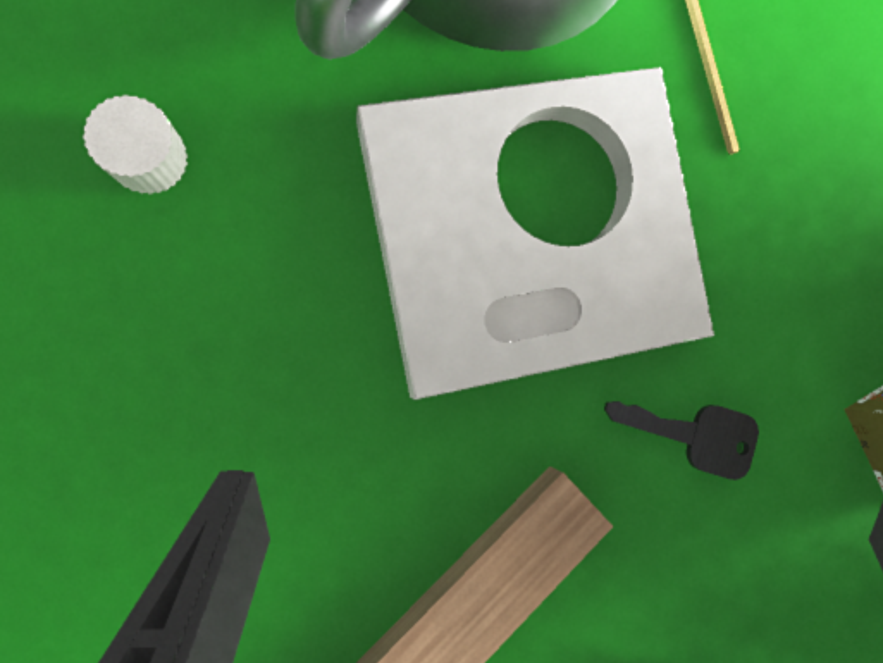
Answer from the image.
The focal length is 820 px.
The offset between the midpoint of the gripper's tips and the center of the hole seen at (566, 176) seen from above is 7.4 cm.
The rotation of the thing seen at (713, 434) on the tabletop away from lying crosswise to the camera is 17 degrees.
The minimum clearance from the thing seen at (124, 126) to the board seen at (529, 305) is 4.3 cm.
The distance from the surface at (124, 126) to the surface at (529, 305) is 10.4 cm.
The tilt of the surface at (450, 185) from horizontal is 0 degrees.
